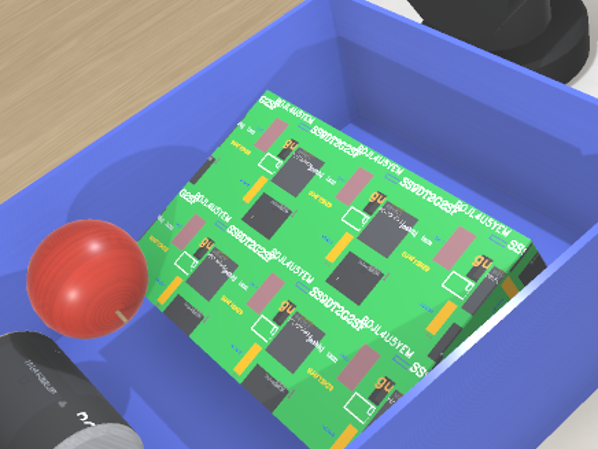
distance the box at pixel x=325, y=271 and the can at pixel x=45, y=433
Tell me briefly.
Straight line: 17.5 centimetres.
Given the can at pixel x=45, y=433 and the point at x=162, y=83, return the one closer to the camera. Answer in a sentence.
Pretty sure it's the can at pixel x=45, y=433.
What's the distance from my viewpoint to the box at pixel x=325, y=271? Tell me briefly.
Roughly 57.1 centimetres from the viewpoint.
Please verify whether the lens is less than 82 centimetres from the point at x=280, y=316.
yes
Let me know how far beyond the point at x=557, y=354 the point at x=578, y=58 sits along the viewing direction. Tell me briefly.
Close to 23.2 centimetres.
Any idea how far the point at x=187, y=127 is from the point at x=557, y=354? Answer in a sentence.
I get 29.8 centimetres.
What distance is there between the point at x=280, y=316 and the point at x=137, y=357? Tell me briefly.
Close to 14.4 centimetres.
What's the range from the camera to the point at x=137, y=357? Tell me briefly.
About 67.1 centimetres from the camera.
